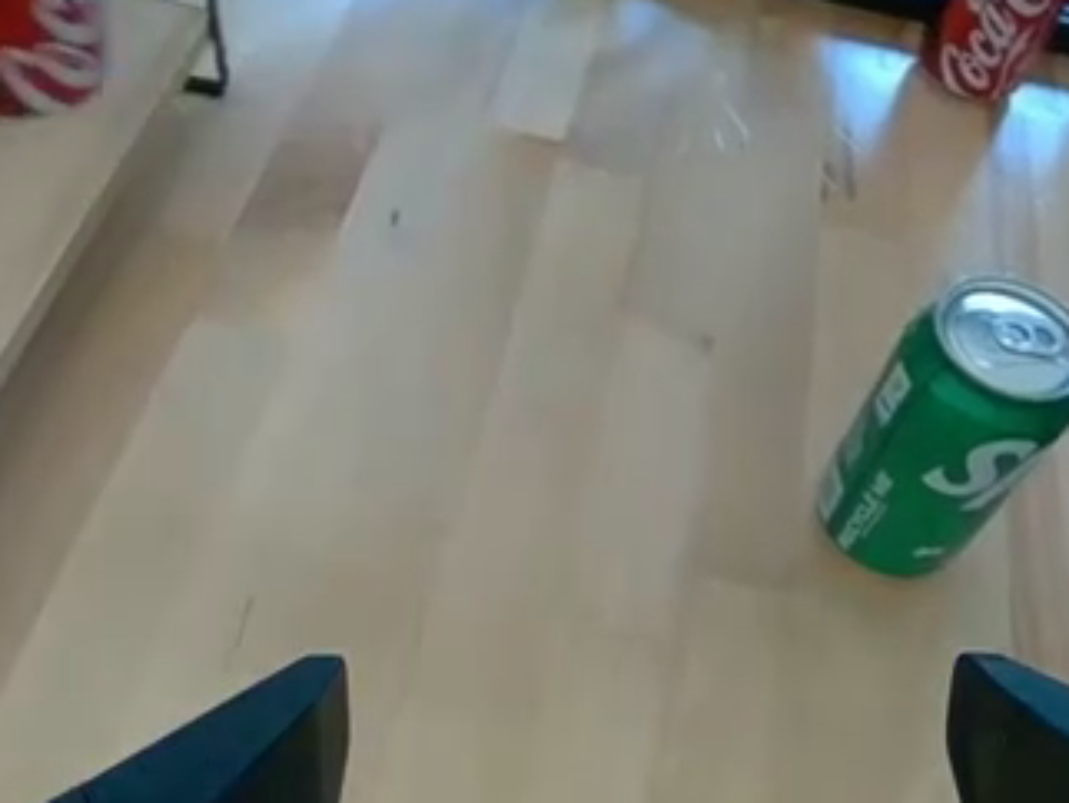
I need to know whether the green Sprite can at x=974, y=399 is too wide for fingers that open to 10 centimeters. Is it?
Options: Yes | No

No

Which side of the image should the green Sprite can at x=974, y=399 move toward to become horizontally centred?
Options: right | left

left

